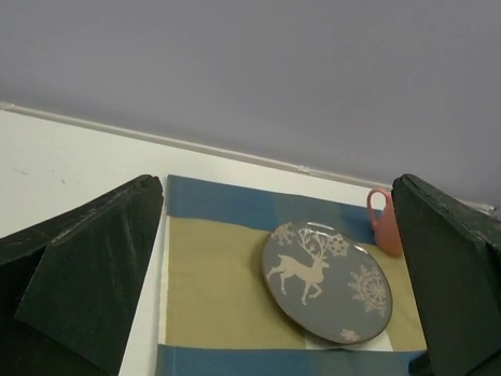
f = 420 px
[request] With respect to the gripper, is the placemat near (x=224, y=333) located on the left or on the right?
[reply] For the placemat, it's left.
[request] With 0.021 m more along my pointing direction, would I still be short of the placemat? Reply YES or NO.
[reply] YES
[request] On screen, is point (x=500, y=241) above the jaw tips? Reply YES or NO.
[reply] NO.
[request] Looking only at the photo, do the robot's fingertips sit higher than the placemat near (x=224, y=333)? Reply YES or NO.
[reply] YES.
